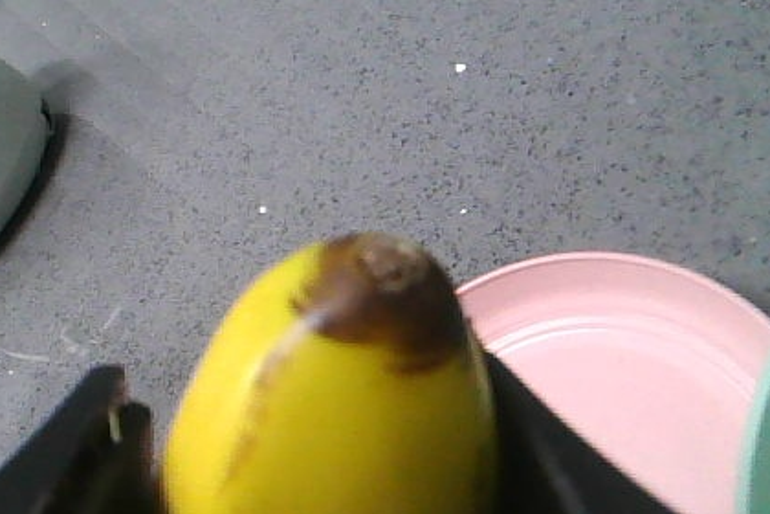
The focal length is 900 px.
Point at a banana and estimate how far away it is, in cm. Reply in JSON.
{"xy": [327, 485], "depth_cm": 8.1}
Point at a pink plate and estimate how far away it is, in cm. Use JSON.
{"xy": [640, 349], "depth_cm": 33.0}
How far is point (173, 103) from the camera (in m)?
0.712
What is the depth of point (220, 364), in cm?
8.7
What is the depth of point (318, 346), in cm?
8.2
